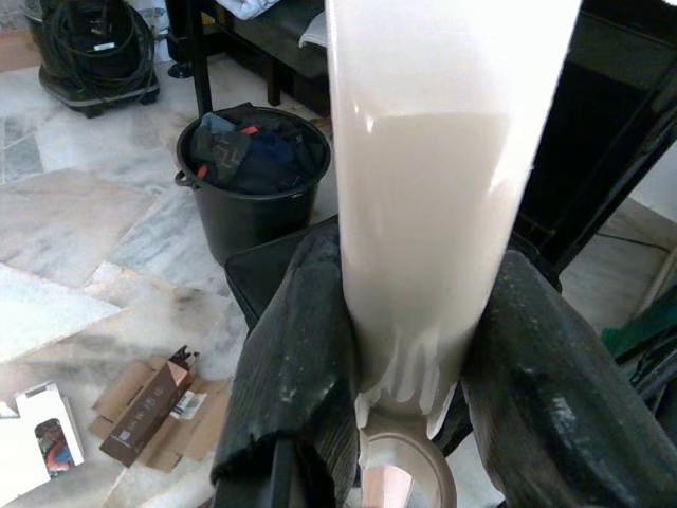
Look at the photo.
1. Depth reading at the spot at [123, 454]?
0.673 meters
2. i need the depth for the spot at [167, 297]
0.921 meters
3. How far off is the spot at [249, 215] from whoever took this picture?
0.797 meters
